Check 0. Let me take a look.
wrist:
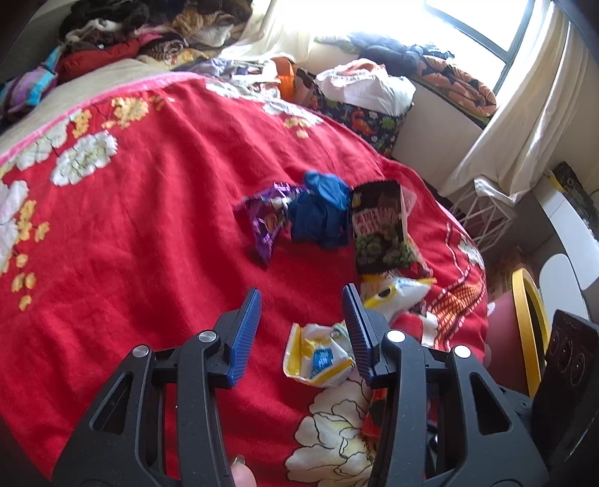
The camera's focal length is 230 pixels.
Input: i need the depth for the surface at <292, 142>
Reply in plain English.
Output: The camera is separated from the surface at <292, 142> by 29.1 centimetres.
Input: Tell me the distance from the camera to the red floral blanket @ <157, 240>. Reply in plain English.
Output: The red floral blanket @ <157, 240> sits 13.8 centimetres from the camera.
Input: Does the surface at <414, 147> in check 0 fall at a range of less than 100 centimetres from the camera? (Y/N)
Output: N
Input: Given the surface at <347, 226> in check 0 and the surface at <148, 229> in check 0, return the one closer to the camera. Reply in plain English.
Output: When the surface at <347, 226> in check 0 and the surface at <148, 229> in check 0 are compared by distance to the camera, the closer is the surface at <148, 229> in check 0.
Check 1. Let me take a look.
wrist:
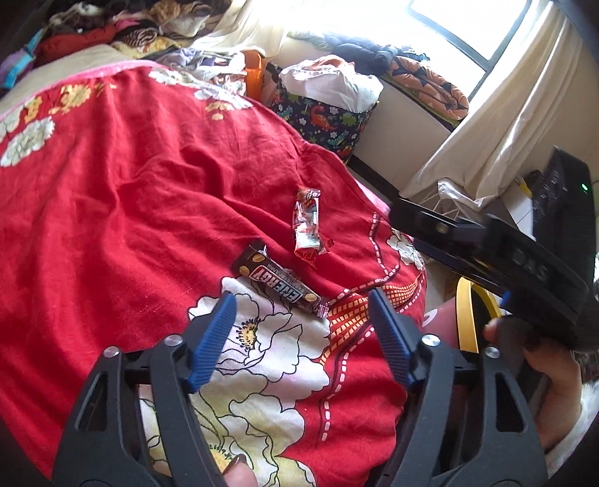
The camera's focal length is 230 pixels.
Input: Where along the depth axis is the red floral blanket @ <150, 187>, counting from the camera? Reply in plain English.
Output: The red floral blanket @ <150, 187> lies at roughly 16.4 centimetres from the camera.
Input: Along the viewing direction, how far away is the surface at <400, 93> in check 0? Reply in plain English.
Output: Looking through the camera, the surface at <400, 93> in check 0 is about 87.5 centimetres away.
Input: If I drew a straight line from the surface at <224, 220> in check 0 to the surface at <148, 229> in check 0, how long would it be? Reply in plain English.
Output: Between the surface at <224, 220> in check 0 and the surface at <148, 229> in check 0, the distance is 6.0 centimetres.
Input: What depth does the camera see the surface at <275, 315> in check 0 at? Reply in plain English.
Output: Measured from the camera, the surface at <275, 315> in check 0 is 14.0 centimetres away.
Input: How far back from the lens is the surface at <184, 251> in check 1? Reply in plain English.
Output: Looking through the camera, the surface at <184, 251> in check 1 is about 15.4 centimetres away.
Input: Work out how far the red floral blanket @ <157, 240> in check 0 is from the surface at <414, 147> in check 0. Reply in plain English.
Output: In the real scene, the red floral blanket @ <157, 240> in check 0 and the surface at <414, 147> in check 0 are separated by 152.6 centimetres, point to point.
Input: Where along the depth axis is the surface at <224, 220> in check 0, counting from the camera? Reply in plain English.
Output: Relative to the camera, the surface at <224, 220> in check 0 sits at a depth of 16.5 centimetres.
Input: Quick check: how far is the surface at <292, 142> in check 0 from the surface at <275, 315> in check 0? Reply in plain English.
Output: The distance separating the surface at <292, 142> in check 0 and the surface at <275, 315> in check 0 is roughly 23.4 centimetres.
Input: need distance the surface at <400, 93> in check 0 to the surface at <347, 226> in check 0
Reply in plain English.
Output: The surface at <400, 93> in check 0 and the surface at <347, 226> in check 0 are 107.6 centimetres apart.
